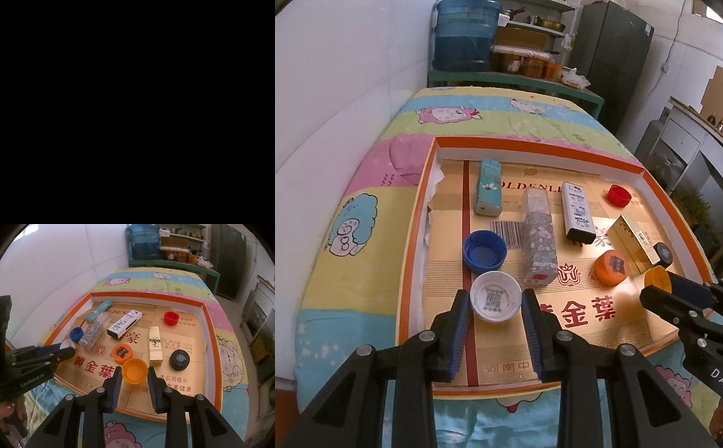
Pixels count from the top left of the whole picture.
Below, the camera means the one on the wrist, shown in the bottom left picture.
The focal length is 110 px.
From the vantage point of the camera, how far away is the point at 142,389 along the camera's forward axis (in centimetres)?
13.1

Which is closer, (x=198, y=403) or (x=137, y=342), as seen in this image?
(x=198, y=403)

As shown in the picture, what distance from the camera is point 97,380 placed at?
0.142 meters

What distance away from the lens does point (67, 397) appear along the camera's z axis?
0.061 metres

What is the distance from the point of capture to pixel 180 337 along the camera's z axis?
174mm

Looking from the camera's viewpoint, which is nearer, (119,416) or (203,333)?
(119,416)

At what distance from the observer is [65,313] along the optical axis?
0.271 metres

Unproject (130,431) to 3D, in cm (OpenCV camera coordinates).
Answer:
(-0.7, 10.9, 9.6)

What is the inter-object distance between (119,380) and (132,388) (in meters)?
0.039

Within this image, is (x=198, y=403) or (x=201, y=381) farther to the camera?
(x=201, y=381)

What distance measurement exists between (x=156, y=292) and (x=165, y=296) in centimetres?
9.0

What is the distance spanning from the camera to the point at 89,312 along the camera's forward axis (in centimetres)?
25.0

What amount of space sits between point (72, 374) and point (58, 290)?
0.919 ft

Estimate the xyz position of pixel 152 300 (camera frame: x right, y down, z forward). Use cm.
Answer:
(4.0, -9.7, 23.2)

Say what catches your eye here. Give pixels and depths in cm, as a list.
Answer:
- gold box [155, 344]: 14.8 cm
- upturned orange cap [134, 370]: 11.8 cm
- red cap [171, 318]: 20.0 cm
- black cap [179, 359]: 13.8 cm
- white box [124, 324]: 18.2 cm

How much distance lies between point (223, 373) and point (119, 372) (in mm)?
166

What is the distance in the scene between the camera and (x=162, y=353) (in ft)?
0.523

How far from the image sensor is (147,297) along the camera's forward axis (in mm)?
232
